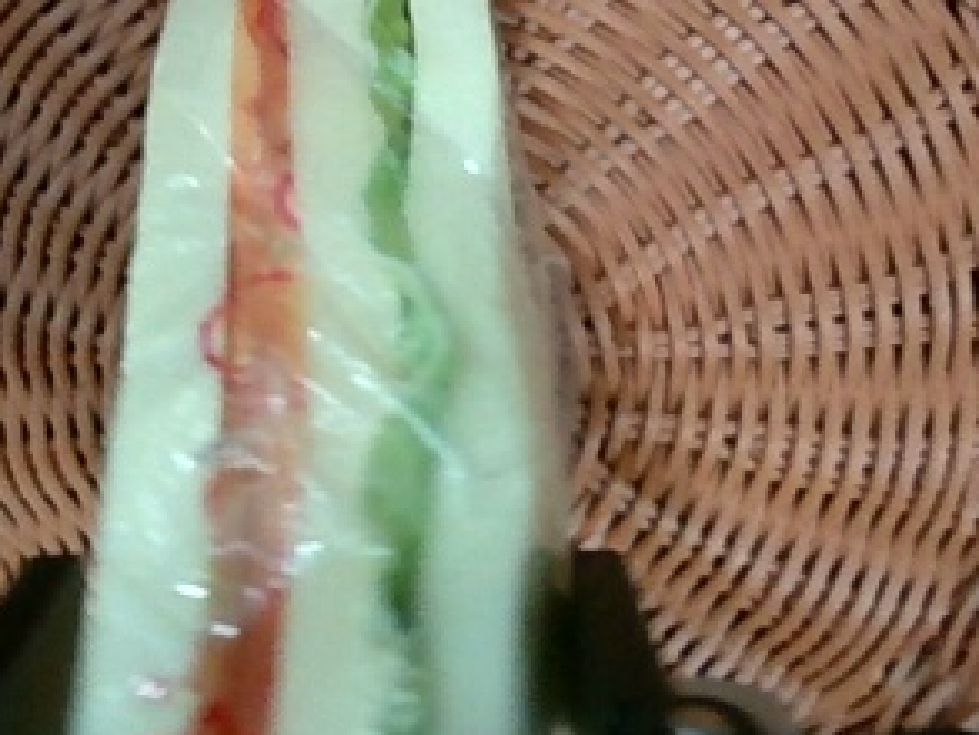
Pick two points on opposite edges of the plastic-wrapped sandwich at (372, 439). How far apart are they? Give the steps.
Real span: about 5.4 cm
Opposite edges: (113, 416), (559, 456)
Span in the image = sqrt((559 - 113)^2 + (456 - 416)^2) = 448 px
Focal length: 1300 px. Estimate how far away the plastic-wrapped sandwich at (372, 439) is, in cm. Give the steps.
Depth = focal length * real span / span in the image = 1300 * 5.4 / 448 = 15.7 cm
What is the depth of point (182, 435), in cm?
15.4
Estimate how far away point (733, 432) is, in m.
0.225
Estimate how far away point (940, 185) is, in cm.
21.6
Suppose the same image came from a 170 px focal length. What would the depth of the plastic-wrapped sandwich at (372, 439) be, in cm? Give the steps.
Depth = focal length * real span / span in the image = 170 * 5.4 / 448 = 2.0 cm
